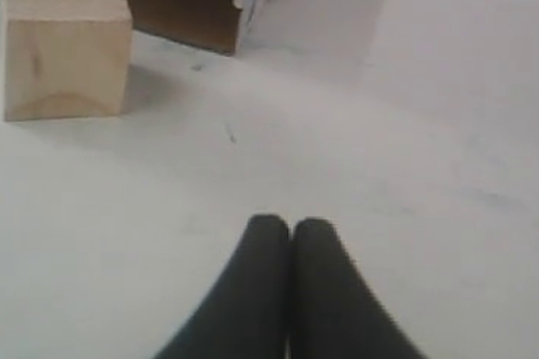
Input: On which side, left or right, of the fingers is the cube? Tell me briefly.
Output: Left, as far as I can tell.
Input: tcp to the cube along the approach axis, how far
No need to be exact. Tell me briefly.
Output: Approx. 25 cm.
